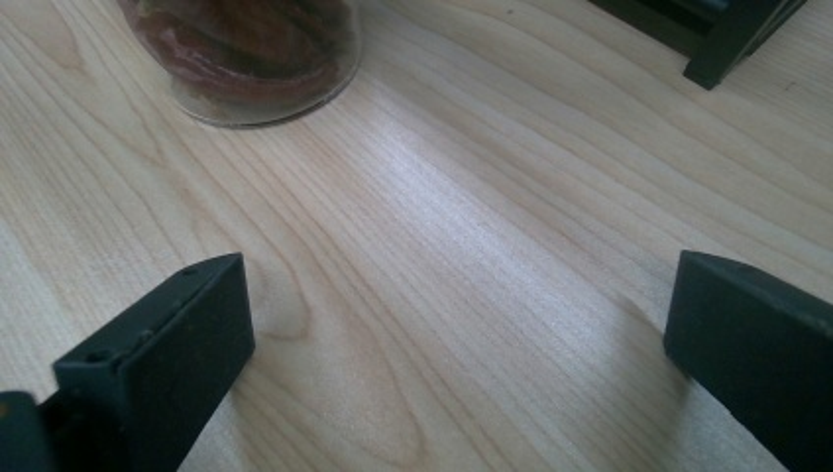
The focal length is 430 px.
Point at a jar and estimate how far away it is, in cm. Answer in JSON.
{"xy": [258, 56], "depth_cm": 11.0}
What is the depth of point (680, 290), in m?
0.08
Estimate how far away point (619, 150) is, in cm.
12.0
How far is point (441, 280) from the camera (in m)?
0.10
